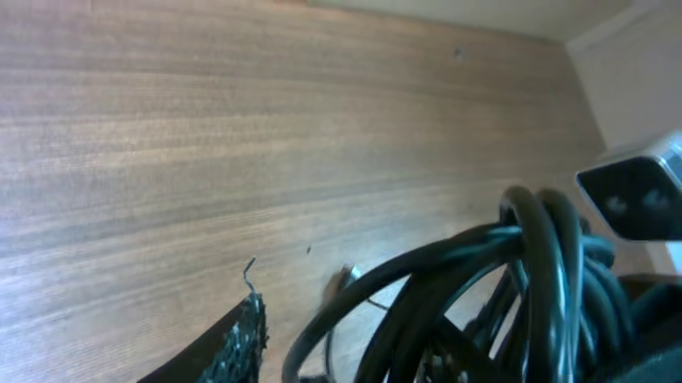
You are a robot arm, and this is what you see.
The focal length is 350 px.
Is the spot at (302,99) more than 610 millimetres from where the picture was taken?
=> nope
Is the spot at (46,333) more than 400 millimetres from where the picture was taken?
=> nope
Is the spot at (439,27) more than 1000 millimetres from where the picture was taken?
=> nope
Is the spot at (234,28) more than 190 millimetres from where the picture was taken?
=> yep
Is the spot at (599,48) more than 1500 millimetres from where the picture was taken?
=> nope
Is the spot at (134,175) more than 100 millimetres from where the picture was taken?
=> yep
